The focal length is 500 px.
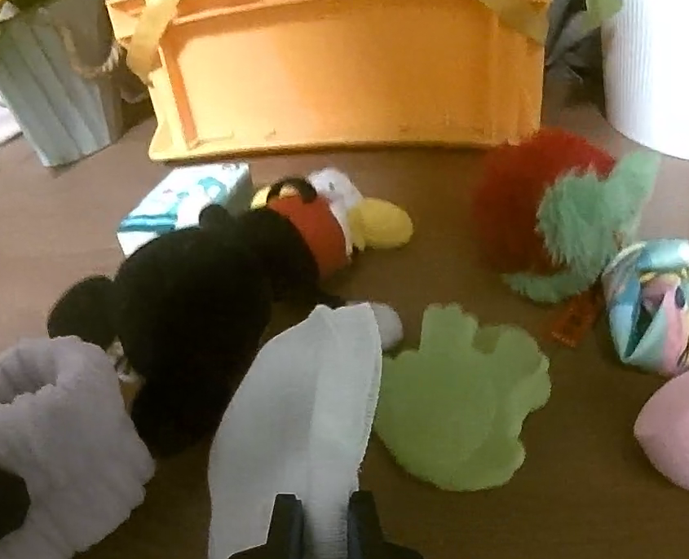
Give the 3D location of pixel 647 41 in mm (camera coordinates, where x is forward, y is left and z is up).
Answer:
(297, -223, 189)

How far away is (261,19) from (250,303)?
213 millimetres

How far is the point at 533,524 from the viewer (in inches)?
5.19

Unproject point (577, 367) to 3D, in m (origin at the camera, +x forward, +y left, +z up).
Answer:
(0.181, -0.092, -0.031)

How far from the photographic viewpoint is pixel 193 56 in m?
0.31

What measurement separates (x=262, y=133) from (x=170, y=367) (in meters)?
0.23

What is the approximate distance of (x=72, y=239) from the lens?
0.30 meters

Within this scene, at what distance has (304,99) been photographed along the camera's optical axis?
0.33 m

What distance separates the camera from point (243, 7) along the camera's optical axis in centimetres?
28.2

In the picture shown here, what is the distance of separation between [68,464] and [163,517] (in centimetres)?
4.8

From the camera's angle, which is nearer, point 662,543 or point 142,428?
point 662,543

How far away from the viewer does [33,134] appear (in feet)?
1.35

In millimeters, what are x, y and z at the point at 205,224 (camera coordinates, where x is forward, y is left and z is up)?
(196, 55, 23)

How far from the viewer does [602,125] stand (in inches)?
15.18

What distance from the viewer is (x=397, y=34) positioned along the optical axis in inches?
11.39

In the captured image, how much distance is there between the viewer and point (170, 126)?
1.144 ft

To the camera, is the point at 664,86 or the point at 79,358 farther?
the point at 664,86

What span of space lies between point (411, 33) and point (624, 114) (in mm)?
201

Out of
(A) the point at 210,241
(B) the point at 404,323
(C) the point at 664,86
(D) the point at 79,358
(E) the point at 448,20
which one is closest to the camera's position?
(D) the point at 79,358

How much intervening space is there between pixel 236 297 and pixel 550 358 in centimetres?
12.2

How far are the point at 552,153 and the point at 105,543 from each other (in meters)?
0.23

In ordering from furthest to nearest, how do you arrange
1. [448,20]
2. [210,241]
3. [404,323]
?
[448,20], [404,323], [210,241]

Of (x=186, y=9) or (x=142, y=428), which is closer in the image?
(x=142, y=428)
